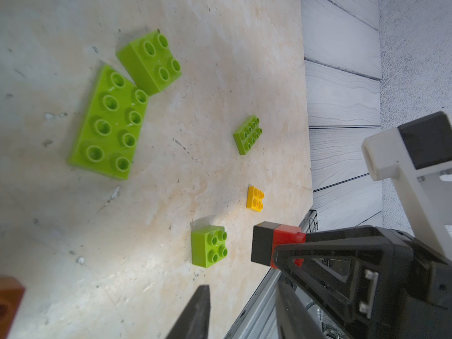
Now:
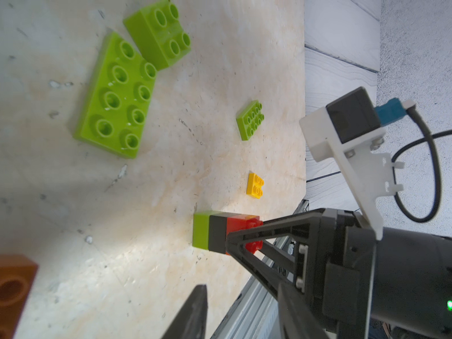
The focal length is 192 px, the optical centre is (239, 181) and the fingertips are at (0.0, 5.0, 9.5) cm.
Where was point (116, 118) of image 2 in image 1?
[106, 144]
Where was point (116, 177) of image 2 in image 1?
[109, 198]
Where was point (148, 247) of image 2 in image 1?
[142, 265]
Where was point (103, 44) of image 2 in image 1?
[96, 76]
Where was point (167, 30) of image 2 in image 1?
[156, 58]
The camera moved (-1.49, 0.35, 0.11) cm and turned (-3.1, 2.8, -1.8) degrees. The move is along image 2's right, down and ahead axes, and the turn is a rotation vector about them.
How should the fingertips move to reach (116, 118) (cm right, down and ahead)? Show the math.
In image 1: (106, 144)
Lens distortion: small
Without the rotation = (106, 144) rotated by (3.1, -2.8, 1.8) degrees = (91, 127)
Parallax in x = 91 - 116 = -25 px
Pixels from centre = 91 - 239 = -148 px
Depth = (focal length · move right - pixels from centre · move ahead) / parallax = (192 · (-1.49) - (-148) · 0.11) / (-25) = (-286.08 - (-16.28)) / (-25) = -269.8 / (-25) = 10.8 cm
Right of the camera ≈ -6.9 cm
Down from the camera ≈ -3.3 cm
From the fingertips = (right, down, depth) - fingertips = (-6.9, -3.3, 10.8) - (0.0, 5.0, 9.5) = (-6.9, -8.3, 1.3) cm
Would closing now pinch that exact spot? no
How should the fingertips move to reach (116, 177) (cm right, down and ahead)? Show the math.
In image 1: (109, 198)
Lens distortion: small
Without the rotation = (109, 198) rotated by (3.1, -2.8, 1.8) degrees = (95, 184)
Parallax in x = 95 - 116 = -21 px
Pixels from centre = 95 - 239 = -144 px
Depth = (focal length · move right - pixels from centre · move ahead) / parallax = (192 · (-1.49) - (-144) · 0.11) / (-21) = (-286.08 - (-15.84)) / (-21) = -270.24 / (-21) = 12.9 cm
Right of the camera = (x - centre x) · depth / focal length = (116 - 239) · 12.9 / 192 = -8.3 cm
Down from the camera = (y - centre y) · depth / focal length = (177 - 181) · 12.9 / 192 = -0.3 cm
From the fingertips = (right, down, depth) - fingertips = (-8.3, -0.3, 12.9) - (0.0, 5.0, 9.5) = (-8.3, -5.3, 3.4) cm
Would closing now pinch that exact spot? no
